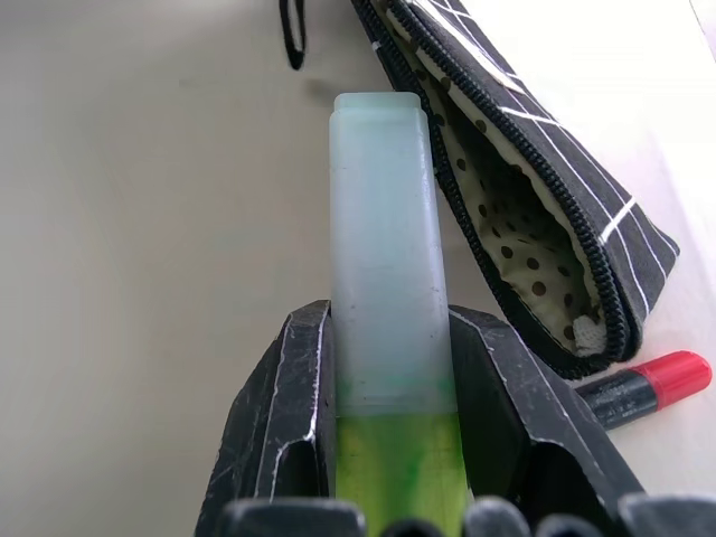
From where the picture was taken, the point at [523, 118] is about 10.7 cm away.
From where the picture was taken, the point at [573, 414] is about 6.0 cm away.
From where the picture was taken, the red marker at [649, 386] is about 17.1 cm away.
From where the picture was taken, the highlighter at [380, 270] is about 9.0 cm away.
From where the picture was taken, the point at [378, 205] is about 9.5 cm away.
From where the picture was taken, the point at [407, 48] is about 11.3 cm away.
